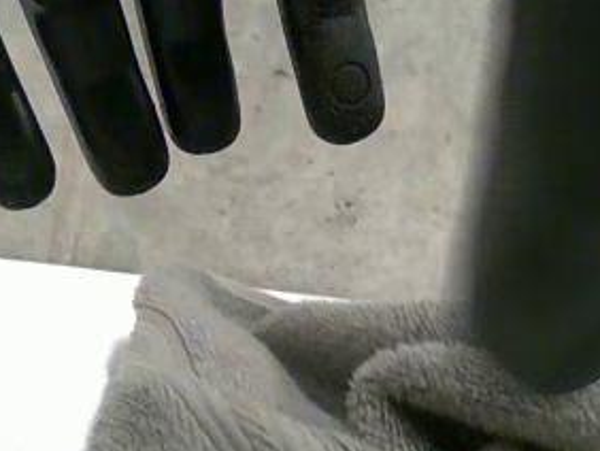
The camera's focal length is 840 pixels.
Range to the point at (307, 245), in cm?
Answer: About 67.2 centimeters from the camera.
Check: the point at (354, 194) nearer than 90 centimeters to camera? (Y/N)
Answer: Y
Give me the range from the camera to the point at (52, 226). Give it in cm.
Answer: Close to 60.1 centimeters.
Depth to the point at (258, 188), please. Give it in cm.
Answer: Roughly 65.0 centimeters from the viewpoint.
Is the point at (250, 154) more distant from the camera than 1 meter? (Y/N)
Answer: N
